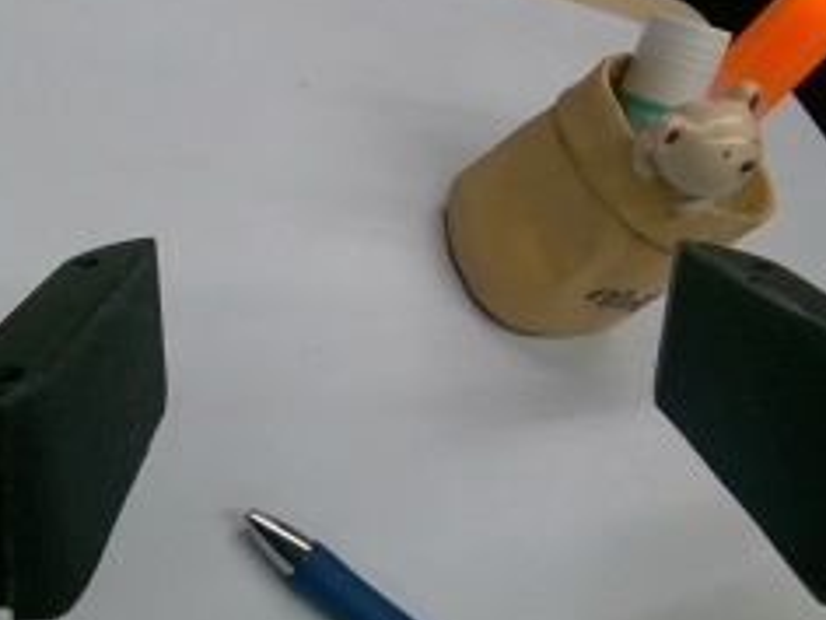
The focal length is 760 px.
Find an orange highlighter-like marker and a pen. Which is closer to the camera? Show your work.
Orange highlighter-like marker: at (813, 12), depth ≈ 23.0 cm
Pen: at (341, 593), depth ≈ 17.2 cm
Compare the depths: 17.2 < 23.0
Closer to the camera: pen
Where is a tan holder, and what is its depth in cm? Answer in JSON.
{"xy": [568, 229], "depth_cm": 23.5}
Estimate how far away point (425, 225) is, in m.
0.273
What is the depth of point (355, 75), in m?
0.300
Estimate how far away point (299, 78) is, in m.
0.281
